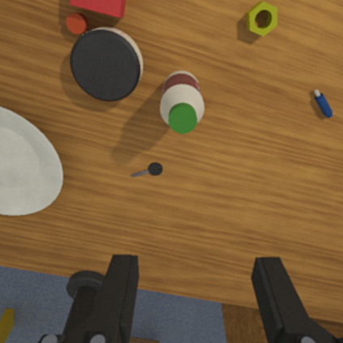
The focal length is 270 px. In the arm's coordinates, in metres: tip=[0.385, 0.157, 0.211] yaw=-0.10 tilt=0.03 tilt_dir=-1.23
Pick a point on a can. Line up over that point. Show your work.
Can: pixel (106, 64)
Going straight down, the gripper lands at: (184, 116)
Offset right in the picture ≈ -0.092 m
Offset up in the picture ≈ 0.034 m
Picture right, in the arm's axes = (cos(yaw), sin(yaw)) = (cos(-0.10), sin(-0.10)) = (0.995, -0.100)
Picture up, in the arm's axes = (-sin(yaw), cos(yaw)) = (0.100, 0.995)
Move = offset right × picture right + offset up × picture up = -0.092 × (0.995, -0.100) + 0.034 × (0.100, 0.995) = (-0.088, 0.043) m
Goal = tip + move = (0.385, 0.157) + (-0.088, 0.043) = (0.297, 0.200) m
Distance to move = √((-0.088)² + 0.043²) = 0.098 m
Lined up before moving (within 0.02 m)? 0.098 ≥ 0.02, so no
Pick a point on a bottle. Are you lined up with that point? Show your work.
Bottle: pixel (181, 102)
Going straight down, the gripper lands at: (184, 116)
Offset right in the picture ≈ -0.003 m
Offset up in the picture ≈ 0.010 m
Picture right, in the arm's axes = (cos(yaw), sin(yaw)) = (cos(-0.10), sin(-0.10)) = (0.995, -0.100)
Picture up, in the arm's axes = (-sin(yaw), cos(yaw)) = (0.100, 0.995)
Move = offset right × picture right + offset up × picture up = -0.003 × (0.995, -0.100) + 0.010 × (0.100, 0.995) = (-0.002, 0.010) m
Goal = tip + move = (0.385, 0.157) + (-0.002, 0.010) = (0.383, 0.167) m
Distance to move = √((-0.002)² + 0.010²) = 0.010 m
Lined up (within 0.02 m)? 0.010 < 0.02, so yes
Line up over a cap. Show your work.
Cap: pixel (77, 23)
Going straight down, the gripper lands at: (184, 116)
Offset right in the picture ≈ -0.126 m
Offset up in the picture ≈ 0.075 m
Picture right, in the arm's axes = (cos(yaw), sin(yaw)) = (cos(-0.10), sin(-0.10)) = (0.995, -0.100)
Picture up, in the arm's axes = (-sin(yaw), cos(yaw)) = (0.100, 0.995)
Move = offset right × picture right + offset up × picture up = -0.126 × (0.995, -0.100) + 0.075 × (0.100, 0.995) = (-0.118, 0.087) m
Goal = tip + move = (0.385, 0.157) + (-0.118, 0.087) = (0.267, 0.244) m
Distance to move = √((-0.118)² + 0.087²) = 0.147 m
Lined up before moving (within 0.02 m)? 0.147 ≥ 0.02, so no
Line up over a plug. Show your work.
Plug: pixel (322, 104)
Going straight down, the gripper lands at: (184, 116)
Offset right in the picture ≈ 0.197 m
Offset up in the picture ≈ -0.017 m (as if seen from straight overhead; perspective puts the point's pixel above the landing spot)
Picture right, in the arm's axes = (cos(yaw), sin(yaw)) = (cos(-0.10), sin(-0.10)) = (0.995, -0.100)
Picture up, in the arm's axes = (-sin(yaw), cos(yaw)) = (0.100, 0.995)
Move = offset right × picture right + offset up × picture up = 0.197 × (0.995, -0.100) + (-0.017) × (0.100, 0.995) = (0.194, -0.037) m
Goal = tip + move = (0.385, 0.157) + (0.194, -0.037) = (0.579, 0.120) m
Distance to move = √(0.194² + (-0.037)²) = 0.197 m
Lined up before moving (within 0.02 m)? 0.197 ≥ 0.02, so no
